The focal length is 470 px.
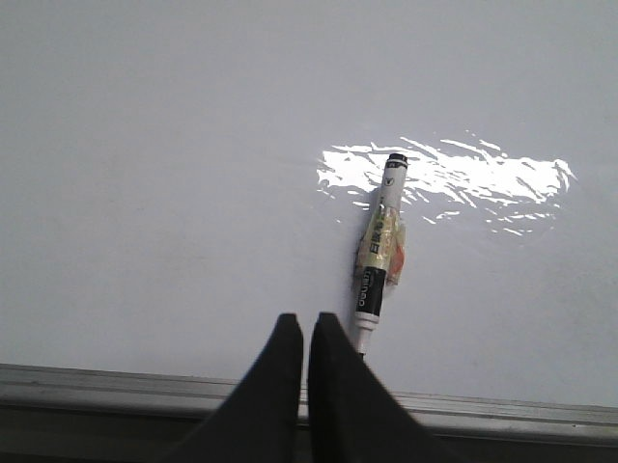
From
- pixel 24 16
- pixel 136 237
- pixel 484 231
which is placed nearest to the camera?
pixel 136 237

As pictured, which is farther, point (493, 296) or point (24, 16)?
point (24, 16)

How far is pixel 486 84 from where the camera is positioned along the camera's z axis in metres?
0.375

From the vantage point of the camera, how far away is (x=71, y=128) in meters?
0.327

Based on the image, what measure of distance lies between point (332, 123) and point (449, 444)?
220 mm

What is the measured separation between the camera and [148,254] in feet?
0.992

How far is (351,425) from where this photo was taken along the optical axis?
0.070 meters

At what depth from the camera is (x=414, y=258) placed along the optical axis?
318 millimetres

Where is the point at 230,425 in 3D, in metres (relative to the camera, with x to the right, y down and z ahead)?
(-0.011, 0.031, 0.069)

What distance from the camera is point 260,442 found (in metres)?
0.065

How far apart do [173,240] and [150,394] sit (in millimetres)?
92

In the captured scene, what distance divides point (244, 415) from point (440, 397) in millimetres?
247

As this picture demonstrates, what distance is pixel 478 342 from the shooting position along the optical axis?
0.303 meters

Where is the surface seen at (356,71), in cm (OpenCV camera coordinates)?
(3.6, -10.8, 36.7)

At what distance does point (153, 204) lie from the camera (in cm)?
31.4

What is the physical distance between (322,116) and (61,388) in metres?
0.240

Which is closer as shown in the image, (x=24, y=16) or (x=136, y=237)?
(x=136, y=237)

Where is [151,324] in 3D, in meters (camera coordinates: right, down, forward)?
(-0.095, 0.068, 0.288)

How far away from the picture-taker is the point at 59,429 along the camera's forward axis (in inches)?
10.62

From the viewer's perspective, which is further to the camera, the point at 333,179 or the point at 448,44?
the point at 448,44

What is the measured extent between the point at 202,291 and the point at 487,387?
0.184 metres

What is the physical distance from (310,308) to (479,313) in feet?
0.361

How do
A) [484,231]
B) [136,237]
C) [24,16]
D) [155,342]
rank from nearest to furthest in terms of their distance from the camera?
[155,342] → [136,237] → [484,231] → [24,16]
